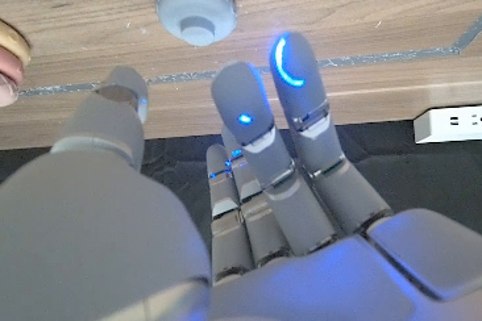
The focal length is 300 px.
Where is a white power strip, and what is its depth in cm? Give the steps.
Location: (460, 119)
Edges: (463, 107), (465, 140)
Size in pixels = √((465 - 463)² + (140 - 107)²) = 33 px
True size ≈ 5.6 cm
Distance = focal length · true size / size in pixels = 300 · 5.6 / 33 = 50.9 cm
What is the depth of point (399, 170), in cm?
58.3
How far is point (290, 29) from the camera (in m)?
0.273
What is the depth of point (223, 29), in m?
0.233
